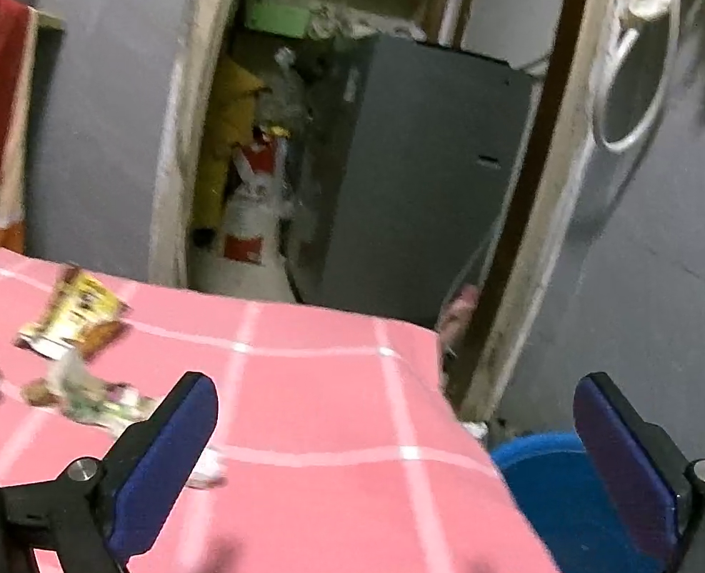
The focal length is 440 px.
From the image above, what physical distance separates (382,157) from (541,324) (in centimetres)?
55.4

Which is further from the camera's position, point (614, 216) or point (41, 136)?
point (614, 216)

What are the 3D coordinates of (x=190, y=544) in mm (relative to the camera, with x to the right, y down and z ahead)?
(-72, 112, 157)

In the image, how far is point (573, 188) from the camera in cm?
78.9

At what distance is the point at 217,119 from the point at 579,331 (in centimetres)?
133.1

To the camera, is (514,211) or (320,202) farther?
(320,202)

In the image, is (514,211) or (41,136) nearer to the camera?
(41,136)

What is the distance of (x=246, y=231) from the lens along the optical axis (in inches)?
62.77

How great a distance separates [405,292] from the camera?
4.105 ft

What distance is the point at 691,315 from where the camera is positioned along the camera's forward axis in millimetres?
589

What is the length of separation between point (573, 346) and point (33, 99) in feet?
3.762

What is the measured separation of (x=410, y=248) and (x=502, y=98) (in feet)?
1.626

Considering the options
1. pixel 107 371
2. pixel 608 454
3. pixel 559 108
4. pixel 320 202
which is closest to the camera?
pixel 608 454

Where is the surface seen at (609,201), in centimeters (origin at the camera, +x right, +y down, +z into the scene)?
(54.1, -17.4, 79.9)

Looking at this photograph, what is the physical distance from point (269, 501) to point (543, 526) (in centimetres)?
39.4

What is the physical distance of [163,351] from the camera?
28.2cm

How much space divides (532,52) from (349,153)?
0.685 metres

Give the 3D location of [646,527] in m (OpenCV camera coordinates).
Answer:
(0.055, 0.049, 0.062)

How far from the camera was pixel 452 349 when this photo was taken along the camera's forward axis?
1210 millimetres

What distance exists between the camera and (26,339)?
227 millimetres

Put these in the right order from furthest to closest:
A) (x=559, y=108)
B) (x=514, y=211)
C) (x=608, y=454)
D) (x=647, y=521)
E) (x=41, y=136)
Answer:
1. (x=514, y=211)
2. (x=559, y=108)
3. (x=41, y=136)
4. (x=608, y=454)
5. (x=647, y=521)

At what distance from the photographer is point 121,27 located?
511 millimetres

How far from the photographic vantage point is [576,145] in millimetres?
755
